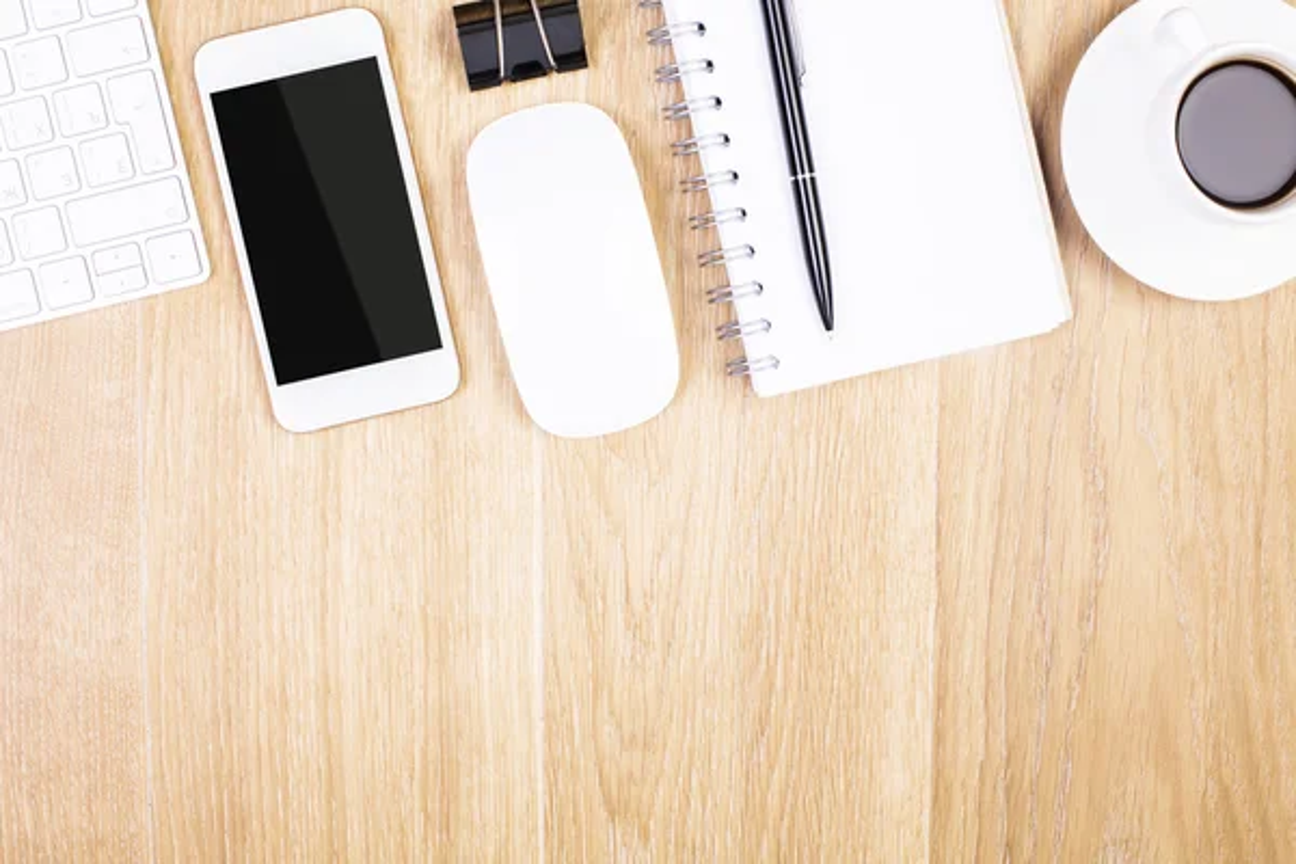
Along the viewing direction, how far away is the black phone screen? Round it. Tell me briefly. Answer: Estimated at 51 cm.
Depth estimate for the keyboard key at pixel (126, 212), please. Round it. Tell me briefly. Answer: Somewhere near 51 cm.
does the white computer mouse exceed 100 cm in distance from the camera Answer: No.
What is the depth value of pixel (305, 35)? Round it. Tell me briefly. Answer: Maybe 51 cm.
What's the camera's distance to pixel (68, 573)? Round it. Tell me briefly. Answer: It's 52 cm away.
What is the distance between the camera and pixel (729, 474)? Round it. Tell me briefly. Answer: It's roughly 52 cm from the lens.
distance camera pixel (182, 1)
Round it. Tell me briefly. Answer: Roughly 51 cm from the viewpoint.
